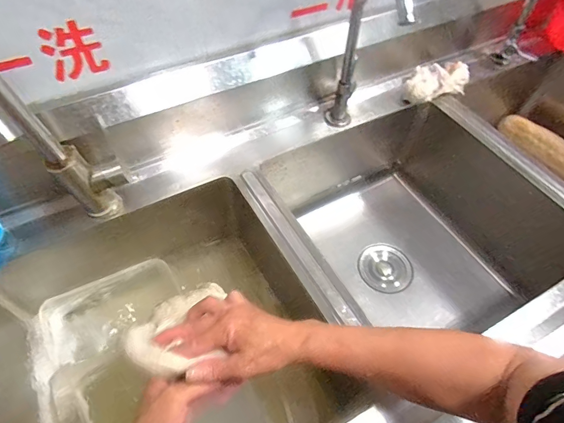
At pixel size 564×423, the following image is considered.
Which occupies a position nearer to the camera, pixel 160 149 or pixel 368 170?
pixel 160 149

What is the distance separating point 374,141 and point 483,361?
692 mm

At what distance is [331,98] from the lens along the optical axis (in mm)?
718

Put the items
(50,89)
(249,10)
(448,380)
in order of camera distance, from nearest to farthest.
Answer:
(448,380)
(50,89)
(249,10)

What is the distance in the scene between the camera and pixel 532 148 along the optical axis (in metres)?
1.02

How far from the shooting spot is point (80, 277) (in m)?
0.68

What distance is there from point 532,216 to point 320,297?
1.477 feet

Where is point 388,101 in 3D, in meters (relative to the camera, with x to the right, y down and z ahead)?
(0.224, -0.227, 0.816)

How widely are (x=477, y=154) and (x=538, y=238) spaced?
188mm

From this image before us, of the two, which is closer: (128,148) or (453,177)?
(128,148)

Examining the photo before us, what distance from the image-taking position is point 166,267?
0.69 metres

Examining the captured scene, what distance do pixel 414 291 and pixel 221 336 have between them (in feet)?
1.57

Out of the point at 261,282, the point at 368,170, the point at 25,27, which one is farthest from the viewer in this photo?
the point at 368,170

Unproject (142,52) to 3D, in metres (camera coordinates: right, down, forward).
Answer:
(-0.201, -0.228, 0.554)

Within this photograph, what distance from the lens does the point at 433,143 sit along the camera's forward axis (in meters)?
0.83

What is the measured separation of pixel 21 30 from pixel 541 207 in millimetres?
808

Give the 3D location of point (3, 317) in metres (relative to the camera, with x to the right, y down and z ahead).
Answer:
(-0.414, 0.159, 0.543)

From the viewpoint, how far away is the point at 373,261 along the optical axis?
2.541 ft

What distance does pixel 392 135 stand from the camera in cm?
91.0

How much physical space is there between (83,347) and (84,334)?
0.03m

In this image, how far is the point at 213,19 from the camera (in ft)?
1.89

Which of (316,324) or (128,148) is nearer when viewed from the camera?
(316,324)

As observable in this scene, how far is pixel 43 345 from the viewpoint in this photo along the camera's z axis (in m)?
0.60
